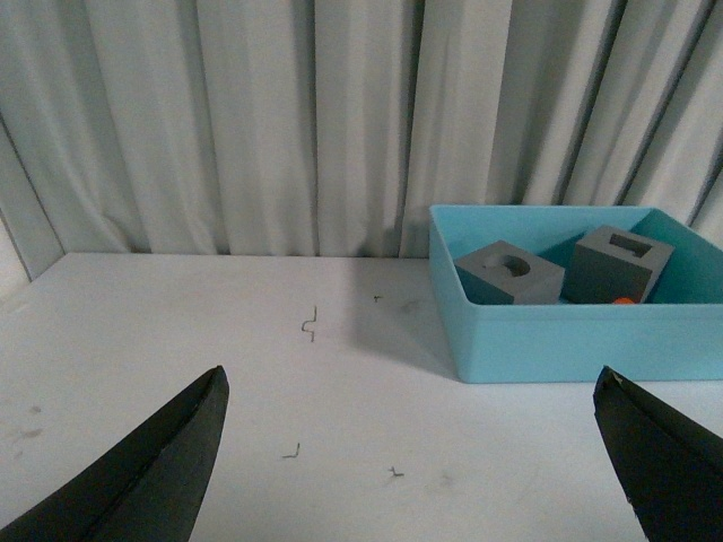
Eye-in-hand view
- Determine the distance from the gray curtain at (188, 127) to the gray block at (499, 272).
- 42.0 centimetres
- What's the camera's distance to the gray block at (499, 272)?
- 49.9 centimetres
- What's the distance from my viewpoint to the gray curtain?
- 56.6 centimetres
